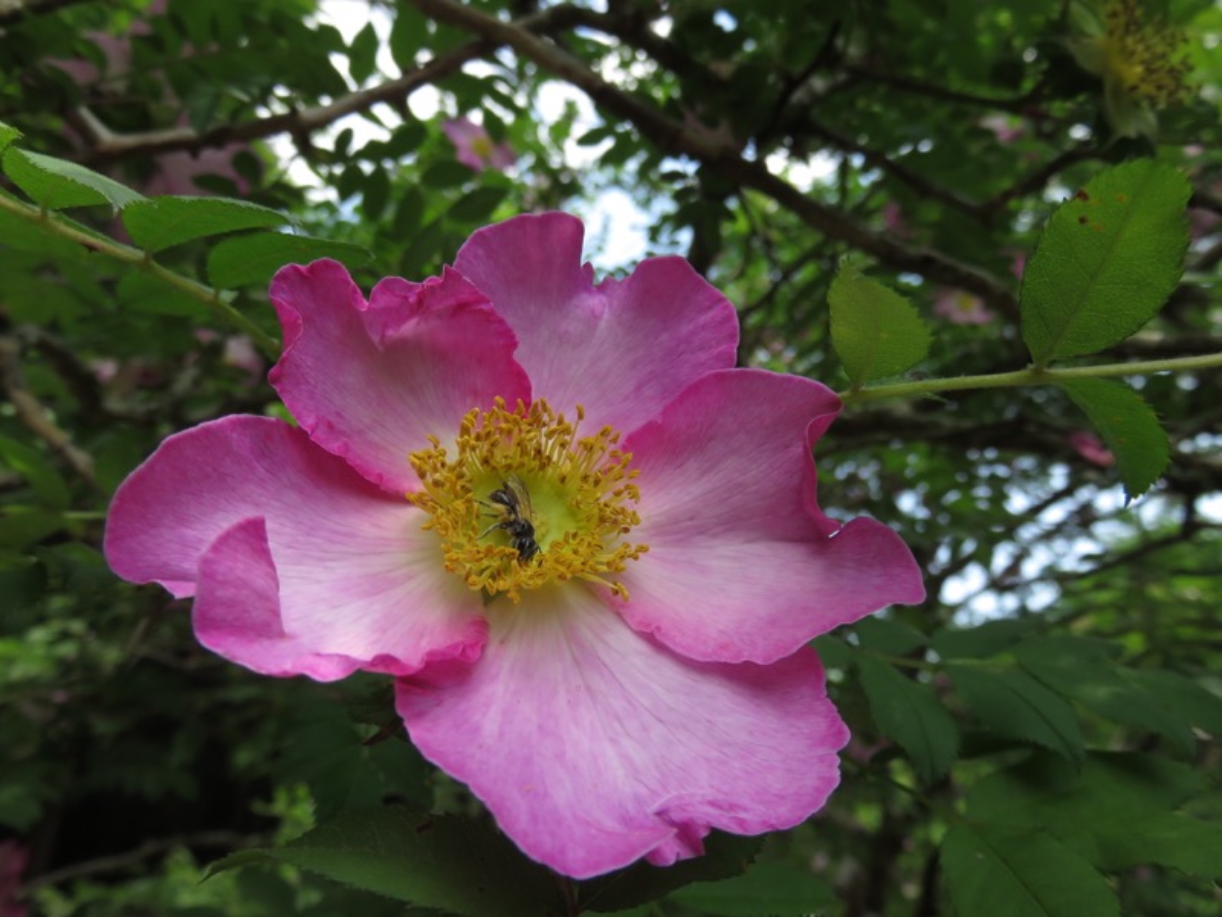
The pink petal at 623,737 appears at a camera distance of 4 inches.
distance from the small black insect at 515,517 to the green leaflet at 1105,262 is roughly 2 inches
